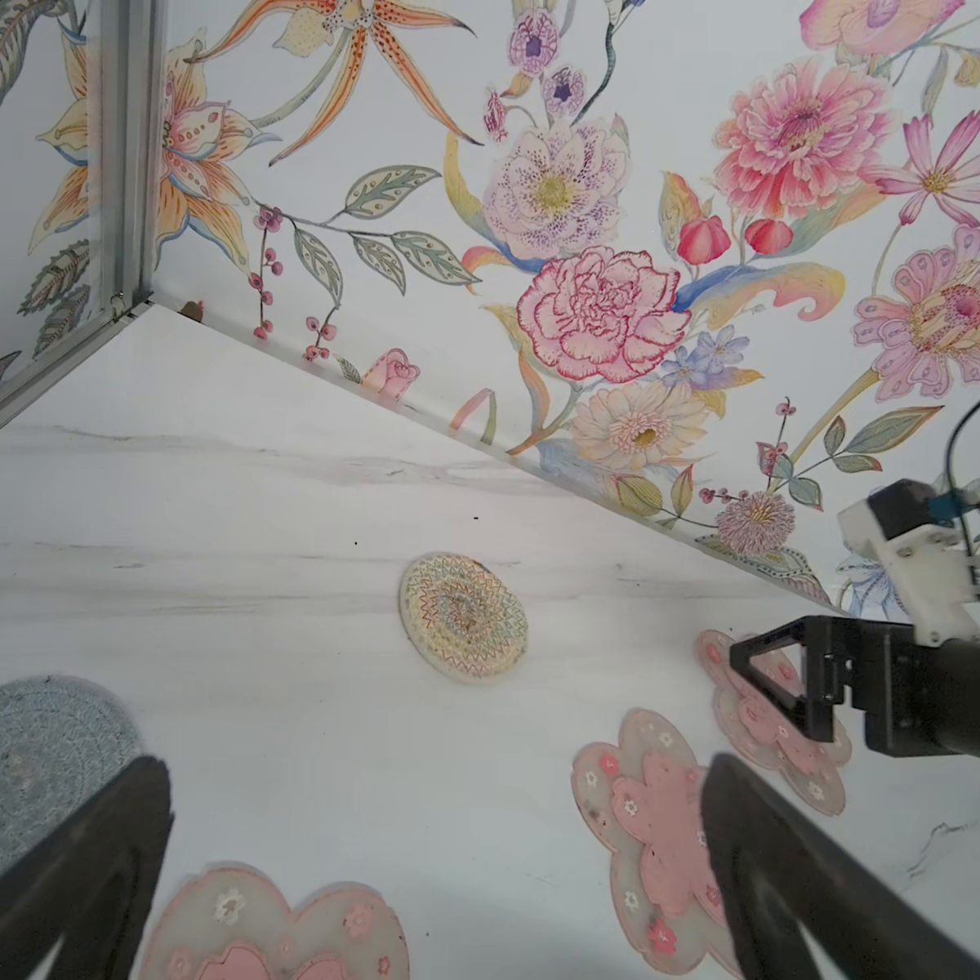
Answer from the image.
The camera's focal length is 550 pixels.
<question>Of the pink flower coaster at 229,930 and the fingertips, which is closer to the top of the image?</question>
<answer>the fingertips</answer>
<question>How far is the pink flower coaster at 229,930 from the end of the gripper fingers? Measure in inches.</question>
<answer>9.2 in</answer>
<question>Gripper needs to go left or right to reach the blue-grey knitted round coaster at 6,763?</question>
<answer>left</answer>
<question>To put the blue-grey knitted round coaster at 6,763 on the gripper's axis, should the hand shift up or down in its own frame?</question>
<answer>down</answer>
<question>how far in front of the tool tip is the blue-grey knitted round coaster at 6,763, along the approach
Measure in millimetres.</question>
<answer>116 mm</answer>
